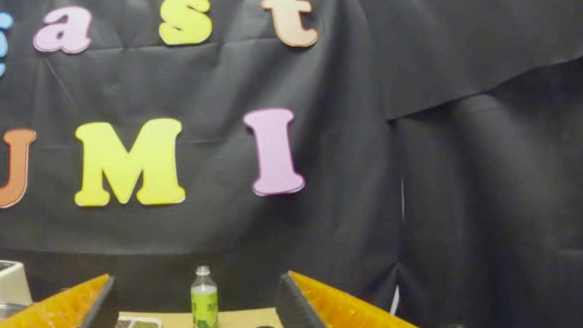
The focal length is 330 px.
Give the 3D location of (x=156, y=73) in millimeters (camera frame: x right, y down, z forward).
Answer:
(-451, -361, 994)

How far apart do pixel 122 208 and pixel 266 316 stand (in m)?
0.58

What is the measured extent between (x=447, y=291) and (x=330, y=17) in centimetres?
115.6

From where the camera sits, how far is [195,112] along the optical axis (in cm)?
101.2

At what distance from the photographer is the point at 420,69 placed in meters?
0.95

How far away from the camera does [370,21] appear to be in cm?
116.7

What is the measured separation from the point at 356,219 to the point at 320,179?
0.20 meters

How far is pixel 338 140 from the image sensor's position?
1101 millimetres

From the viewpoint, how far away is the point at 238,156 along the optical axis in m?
1.01

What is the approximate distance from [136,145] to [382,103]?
88.7 centimetres

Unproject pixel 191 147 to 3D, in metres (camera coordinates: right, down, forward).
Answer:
(-0.318, -0.062, 0.987)

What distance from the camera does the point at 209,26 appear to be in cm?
106.8

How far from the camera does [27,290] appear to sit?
0.64m

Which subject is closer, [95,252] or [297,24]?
[95,252]

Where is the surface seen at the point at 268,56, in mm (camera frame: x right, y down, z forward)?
(-66, -431, 1084)

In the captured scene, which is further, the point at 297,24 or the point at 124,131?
the point at 297,24

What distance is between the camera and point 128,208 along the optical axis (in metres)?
0.90

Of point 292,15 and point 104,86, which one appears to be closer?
point 104,86

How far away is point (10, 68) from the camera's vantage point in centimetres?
77.8

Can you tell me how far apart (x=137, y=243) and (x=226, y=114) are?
22.01 inches

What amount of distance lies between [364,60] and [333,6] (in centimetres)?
28.4
